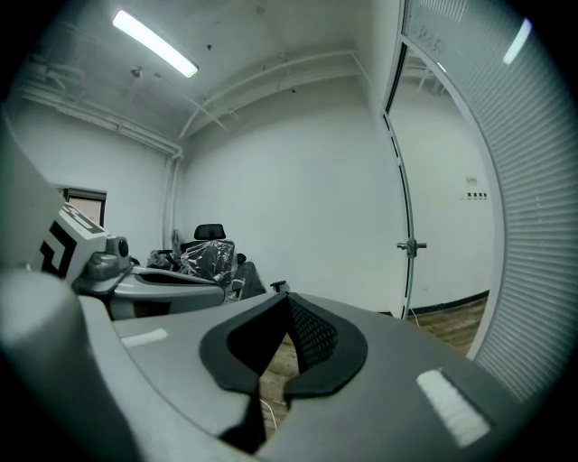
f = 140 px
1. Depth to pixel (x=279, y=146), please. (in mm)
1572
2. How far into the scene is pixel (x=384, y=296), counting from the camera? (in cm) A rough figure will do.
115
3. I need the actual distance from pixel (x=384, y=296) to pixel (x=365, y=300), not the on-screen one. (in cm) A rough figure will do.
20
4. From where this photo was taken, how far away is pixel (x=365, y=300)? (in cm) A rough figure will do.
121
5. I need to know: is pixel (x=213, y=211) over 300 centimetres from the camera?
no
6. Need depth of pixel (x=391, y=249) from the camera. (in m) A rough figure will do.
1.14
